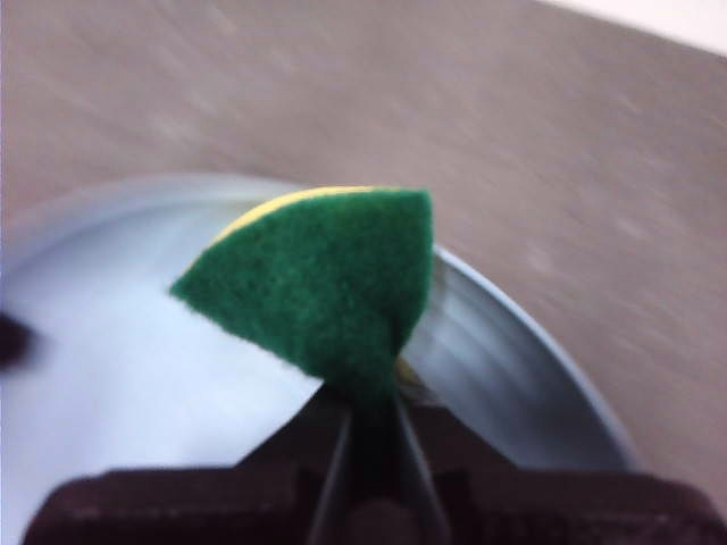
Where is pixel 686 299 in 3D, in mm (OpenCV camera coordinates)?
(230, 21, 377)

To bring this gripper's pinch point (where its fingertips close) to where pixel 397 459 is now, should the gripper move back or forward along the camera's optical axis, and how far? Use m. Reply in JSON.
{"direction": "back", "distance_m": 0.033}

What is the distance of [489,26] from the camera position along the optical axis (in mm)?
538

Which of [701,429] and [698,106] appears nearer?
[701,429]

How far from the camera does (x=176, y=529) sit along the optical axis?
5.3cm

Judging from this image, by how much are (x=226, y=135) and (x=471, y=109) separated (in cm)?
21.9

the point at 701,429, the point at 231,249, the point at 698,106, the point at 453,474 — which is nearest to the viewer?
the point at 453,474

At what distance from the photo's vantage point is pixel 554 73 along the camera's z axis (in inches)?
19.92

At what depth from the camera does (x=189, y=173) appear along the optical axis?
16.01 inches

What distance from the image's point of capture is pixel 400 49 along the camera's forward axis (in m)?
0.506

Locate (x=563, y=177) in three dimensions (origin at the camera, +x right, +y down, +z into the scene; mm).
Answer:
(161, -79, 433)

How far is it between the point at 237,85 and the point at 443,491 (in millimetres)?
458

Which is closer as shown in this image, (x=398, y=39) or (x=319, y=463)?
(x=319, y=463)

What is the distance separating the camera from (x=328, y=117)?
451mm

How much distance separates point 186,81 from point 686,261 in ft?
1.451

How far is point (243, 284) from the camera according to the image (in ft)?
0.353

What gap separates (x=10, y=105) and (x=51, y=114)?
0.037 meters

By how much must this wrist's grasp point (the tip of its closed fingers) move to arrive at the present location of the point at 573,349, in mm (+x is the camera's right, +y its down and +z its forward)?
(137, 27, 217)

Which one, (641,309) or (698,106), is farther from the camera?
(698,106)

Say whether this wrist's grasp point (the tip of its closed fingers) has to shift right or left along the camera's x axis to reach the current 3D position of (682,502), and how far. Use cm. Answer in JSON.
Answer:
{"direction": "right", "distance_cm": 3.4}

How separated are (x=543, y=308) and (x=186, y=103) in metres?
0.339

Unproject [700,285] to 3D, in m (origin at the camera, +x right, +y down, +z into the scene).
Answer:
(0.245, 0.011, 0.385)

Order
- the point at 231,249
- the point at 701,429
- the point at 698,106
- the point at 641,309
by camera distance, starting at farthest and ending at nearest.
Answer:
the point at 698,106
the point at 641,309
the point at 701,429
the point at 231,249

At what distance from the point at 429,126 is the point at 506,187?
0.295ft

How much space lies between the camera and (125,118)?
429 millimetres

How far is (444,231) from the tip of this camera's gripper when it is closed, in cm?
27.4

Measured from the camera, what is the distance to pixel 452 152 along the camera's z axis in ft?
1.443
